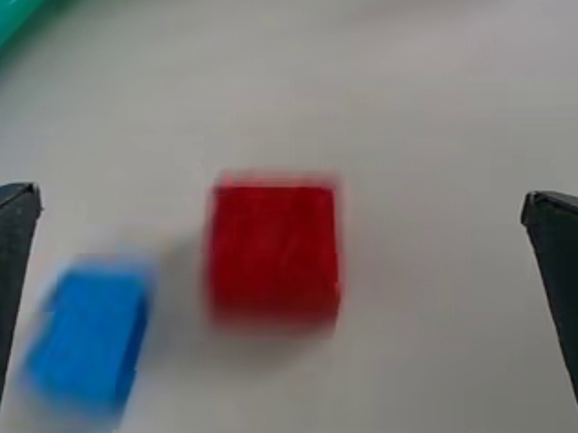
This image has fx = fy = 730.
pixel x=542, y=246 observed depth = 10.3 cm
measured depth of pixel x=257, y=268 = 17.4 cm
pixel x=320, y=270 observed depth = 17.3 cm
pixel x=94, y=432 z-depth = 17.0 cm
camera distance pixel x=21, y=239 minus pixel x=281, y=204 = -8.9 cm
